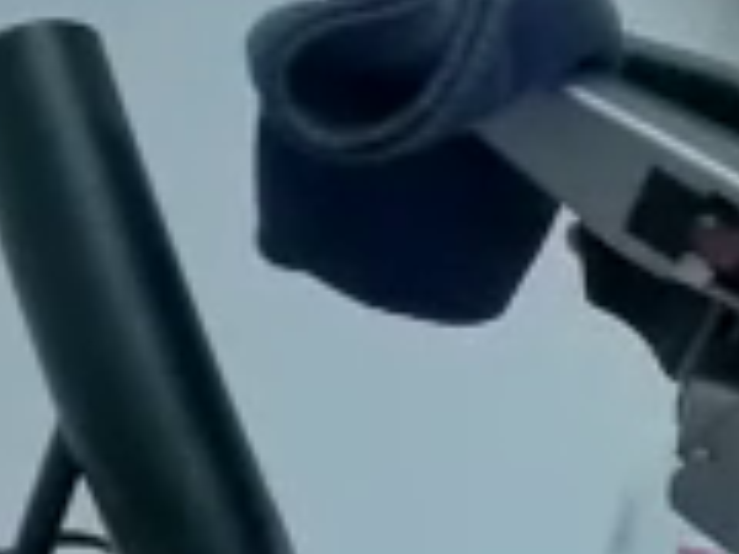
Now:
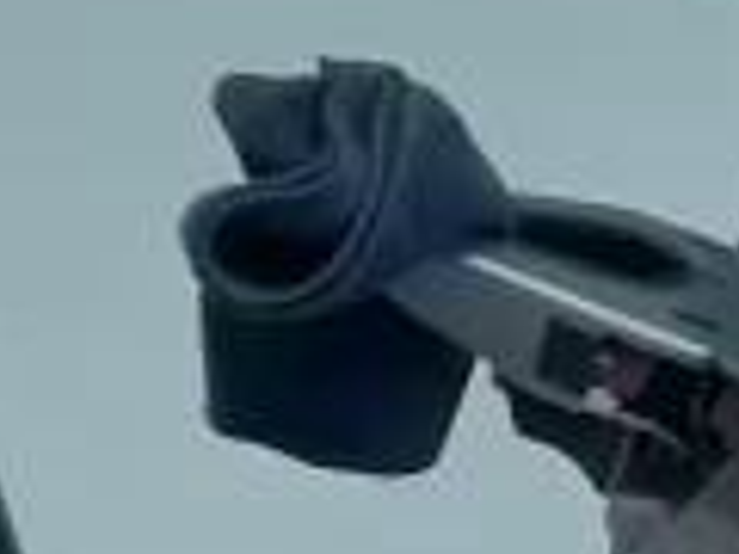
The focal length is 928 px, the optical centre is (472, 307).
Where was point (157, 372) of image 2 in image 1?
out of view
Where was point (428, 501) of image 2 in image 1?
hidden
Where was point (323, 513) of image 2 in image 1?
hidden
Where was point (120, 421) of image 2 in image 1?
out of view
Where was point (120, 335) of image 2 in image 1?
out of view
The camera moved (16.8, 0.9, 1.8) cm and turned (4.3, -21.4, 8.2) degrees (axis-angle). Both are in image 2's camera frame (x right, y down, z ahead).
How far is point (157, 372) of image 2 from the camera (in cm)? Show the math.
Match in image 1: out of view, so can't triangulate
Estimated depth ≈ 103.9 cm
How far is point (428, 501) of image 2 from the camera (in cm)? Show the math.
Match in image 1: hidden, so can't triangulate
Estimated depth ≈ 120.8 cm
